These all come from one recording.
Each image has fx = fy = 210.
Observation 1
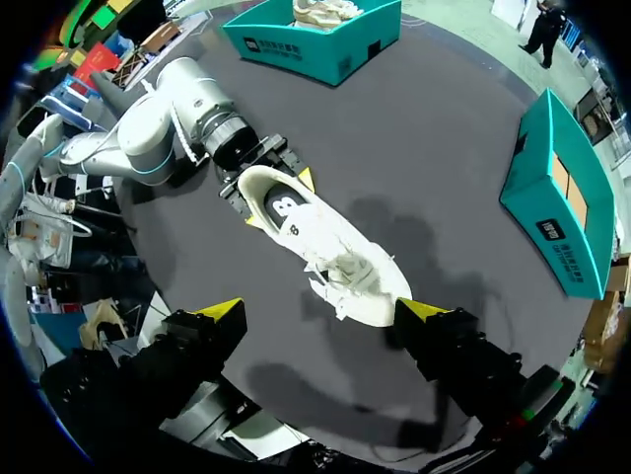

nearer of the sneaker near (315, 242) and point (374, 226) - The sneaker near (315, 242).
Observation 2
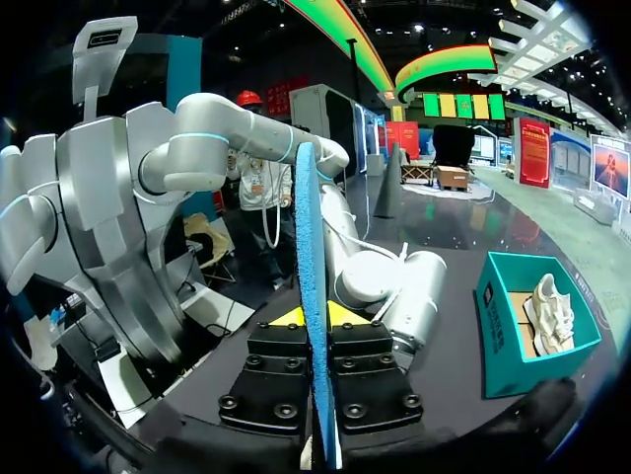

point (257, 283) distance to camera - 2.018 m.
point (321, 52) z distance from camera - 5.341 m.
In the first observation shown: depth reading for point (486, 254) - 0.274 m.
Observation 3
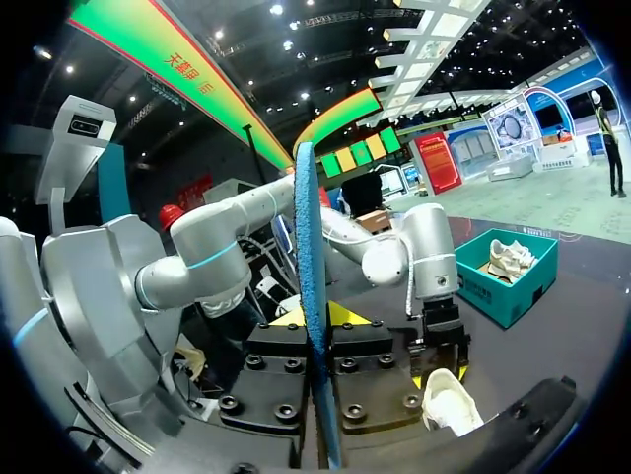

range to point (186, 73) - 3.443 m.
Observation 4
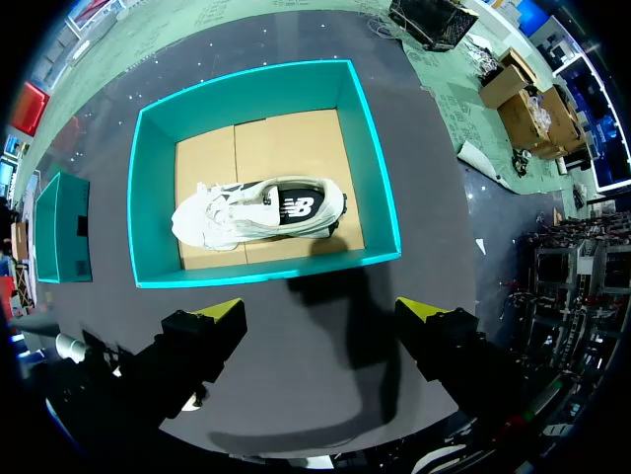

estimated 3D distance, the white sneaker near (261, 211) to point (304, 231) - 0.063 m.
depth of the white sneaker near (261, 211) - 0.274 m.
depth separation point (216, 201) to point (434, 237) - 0.105 m.
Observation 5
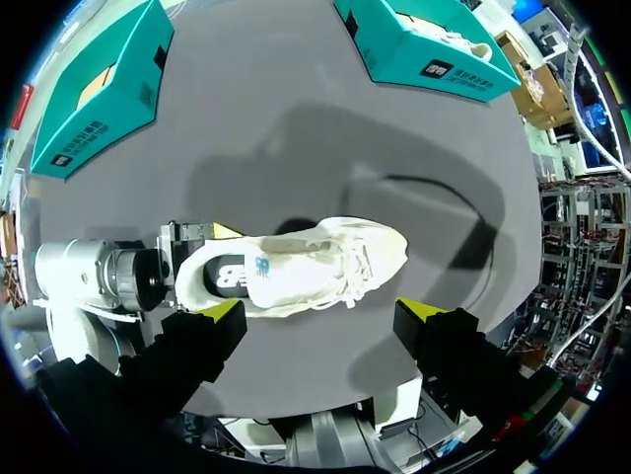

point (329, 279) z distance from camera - 0.215 m.
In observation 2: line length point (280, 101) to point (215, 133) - 7.148 m.
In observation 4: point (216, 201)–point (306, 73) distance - 0.245 m.
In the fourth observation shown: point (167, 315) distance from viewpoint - 0.334 m.
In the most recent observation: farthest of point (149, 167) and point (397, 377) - Point (397, 377).
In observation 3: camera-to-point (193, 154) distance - 6.492 m.
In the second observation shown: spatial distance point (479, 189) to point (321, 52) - 6.635 m.
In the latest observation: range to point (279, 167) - 0.287 m.
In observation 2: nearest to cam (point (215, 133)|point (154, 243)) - Point (215, 133).
